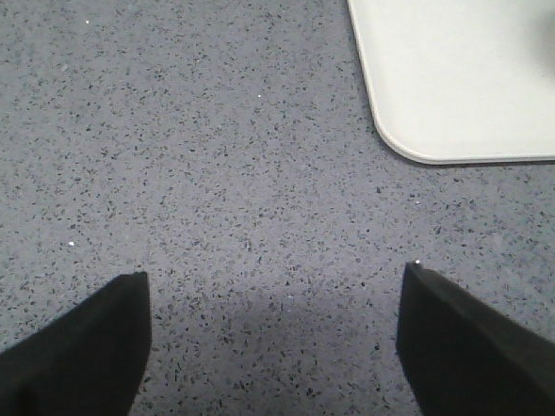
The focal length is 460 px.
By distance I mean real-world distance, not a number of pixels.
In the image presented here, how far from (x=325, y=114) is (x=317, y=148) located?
28 mm

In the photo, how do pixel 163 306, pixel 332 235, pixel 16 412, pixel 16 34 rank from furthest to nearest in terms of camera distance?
pixel 16 34, pixel 332 235, pixel 163 306, pixel 16 412

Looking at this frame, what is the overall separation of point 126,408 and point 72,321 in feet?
0.078

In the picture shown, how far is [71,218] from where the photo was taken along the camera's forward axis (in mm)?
253

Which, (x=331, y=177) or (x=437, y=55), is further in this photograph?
(x=437, y=55)

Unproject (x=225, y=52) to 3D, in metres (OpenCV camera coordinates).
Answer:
(-0.036, -0.108, 0.317)

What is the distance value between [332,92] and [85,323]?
255 millimetres

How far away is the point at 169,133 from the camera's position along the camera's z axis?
0.927 ft

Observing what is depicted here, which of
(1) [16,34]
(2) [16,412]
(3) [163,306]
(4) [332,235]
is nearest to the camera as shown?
(2) [16,412]

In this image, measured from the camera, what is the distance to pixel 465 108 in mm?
308

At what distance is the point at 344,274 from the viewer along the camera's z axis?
0.251 metres

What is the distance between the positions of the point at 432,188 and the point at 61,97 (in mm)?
235

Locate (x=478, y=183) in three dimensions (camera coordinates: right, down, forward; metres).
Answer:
(0.122, -0.015, 0.283)

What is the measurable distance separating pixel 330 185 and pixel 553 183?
139mm

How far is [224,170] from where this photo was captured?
27.4 centimetres

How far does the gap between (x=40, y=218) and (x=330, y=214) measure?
15.9cm

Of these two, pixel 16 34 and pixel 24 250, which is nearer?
pixel 24 250

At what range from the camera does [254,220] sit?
26.1cm

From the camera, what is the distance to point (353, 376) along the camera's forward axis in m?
0.228

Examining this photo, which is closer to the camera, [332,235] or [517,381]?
[517,381]

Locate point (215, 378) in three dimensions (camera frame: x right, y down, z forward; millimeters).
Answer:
(-29, 81, 222)

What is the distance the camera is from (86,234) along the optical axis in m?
0.249

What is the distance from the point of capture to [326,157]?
284 mm
